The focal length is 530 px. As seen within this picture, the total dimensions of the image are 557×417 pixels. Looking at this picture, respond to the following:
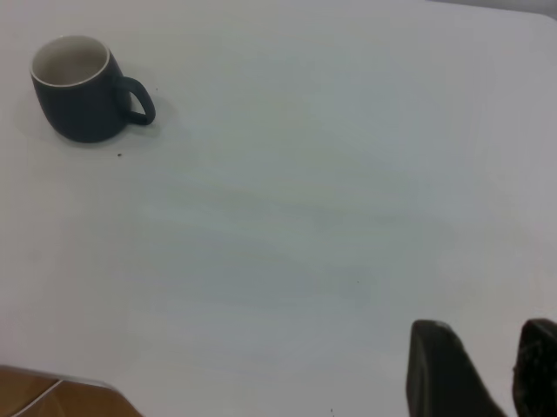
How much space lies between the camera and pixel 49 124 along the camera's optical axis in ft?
1.954

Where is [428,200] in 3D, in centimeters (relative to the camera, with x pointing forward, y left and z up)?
(54.2, -15.8, 1.3)

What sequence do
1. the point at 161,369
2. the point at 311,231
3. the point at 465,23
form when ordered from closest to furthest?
the point at 161,369 < the point at 311,231 < the point at 465,23

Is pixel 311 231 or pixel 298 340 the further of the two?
pixel 311 231

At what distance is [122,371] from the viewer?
1.494 feet

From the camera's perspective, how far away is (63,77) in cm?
53.9

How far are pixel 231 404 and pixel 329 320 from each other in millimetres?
112

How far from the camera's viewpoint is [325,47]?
65.8 centimetres

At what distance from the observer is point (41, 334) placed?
1.549 ft

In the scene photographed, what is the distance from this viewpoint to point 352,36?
668 millimetres

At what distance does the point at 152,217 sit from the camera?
1.752 ft

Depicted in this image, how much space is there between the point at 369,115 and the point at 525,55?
21.9cm

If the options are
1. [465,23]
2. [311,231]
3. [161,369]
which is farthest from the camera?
[465,23]

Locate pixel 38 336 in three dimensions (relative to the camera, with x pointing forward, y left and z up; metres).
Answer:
(0.472, 0.207, -0.109)

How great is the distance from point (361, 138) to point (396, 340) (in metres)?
0.228

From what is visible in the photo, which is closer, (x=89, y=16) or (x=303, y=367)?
(x=303, y=367)

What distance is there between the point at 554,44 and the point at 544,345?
0.658 m

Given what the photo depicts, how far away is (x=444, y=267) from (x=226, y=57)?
35.7cm

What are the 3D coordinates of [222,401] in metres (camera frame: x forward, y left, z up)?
(0.442, 0.043, -0.157)

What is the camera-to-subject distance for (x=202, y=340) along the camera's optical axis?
46.9 cm

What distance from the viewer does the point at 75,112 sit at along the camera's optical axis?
53.1 cm

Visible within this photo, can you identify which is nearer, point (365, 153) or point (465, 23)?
point (365, 153)

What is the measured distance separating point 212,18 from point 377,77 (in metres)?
0.227
